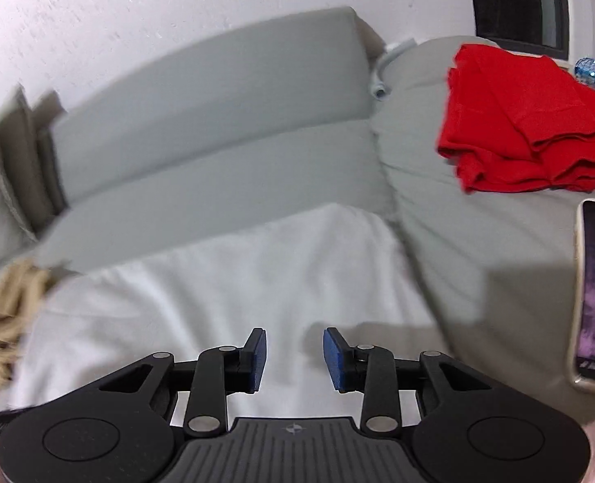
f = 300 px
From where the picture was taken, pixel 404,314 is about 18.9cm away.
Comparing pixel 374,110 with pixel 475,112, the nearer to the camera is pixel 475,112.
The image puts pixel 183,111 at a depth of 59.1cm.
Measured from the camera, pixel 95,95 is 58.9cm away.
